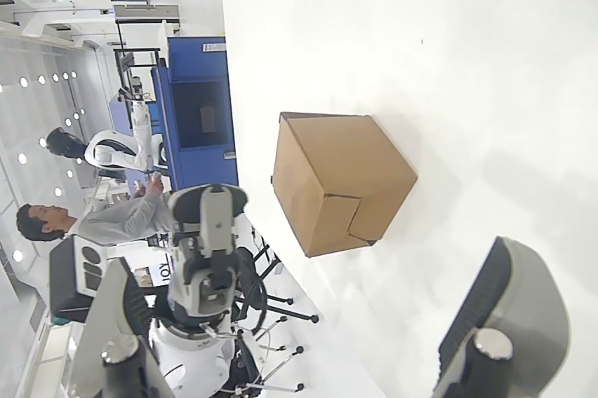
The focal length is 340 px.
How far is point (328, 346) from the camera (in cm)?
216.5
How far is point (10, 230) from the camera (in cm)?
525.3
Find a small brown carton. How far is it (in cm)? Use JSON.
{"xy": [341, 181], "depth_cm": 24.6}
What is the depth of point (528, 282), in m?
0.079
